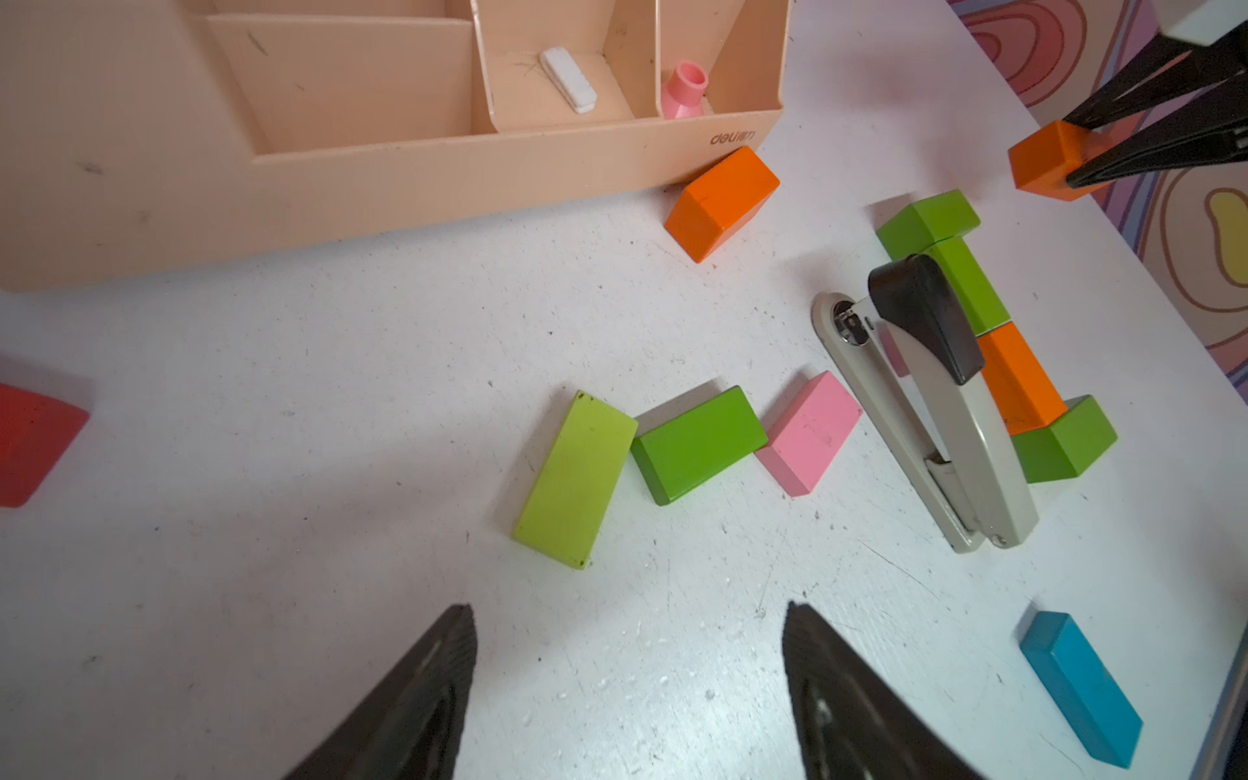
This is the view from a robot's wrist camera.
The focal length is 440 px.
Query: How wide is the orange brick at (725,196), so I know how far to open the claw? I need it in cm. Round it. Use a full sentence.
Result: The width across the orange brick at (725,196) works out to 3 centimetres.
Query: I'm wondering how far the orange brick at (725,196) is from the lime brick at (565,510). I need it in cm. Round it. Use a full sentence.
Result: A string stretched from the lime brick at (565,510) to the orange brick at (725,196) would measure 17 centimetres.
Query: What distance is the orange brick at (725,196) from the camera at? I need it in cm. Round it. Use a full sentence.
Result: In this image, the depth of the orange brick at (725,196) is roughly 23 centimetres.
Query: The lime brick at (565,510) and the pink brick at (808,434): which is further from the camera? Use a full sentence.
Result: Between the pink brick at (808,434) and the lime brick at (565,510), the one that lies farther from the camera is the pink brick.
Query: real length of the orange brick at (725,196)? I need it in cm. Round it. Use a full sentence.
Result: The overall length of the orange brick at (725,196) works out to 6 centimetres.
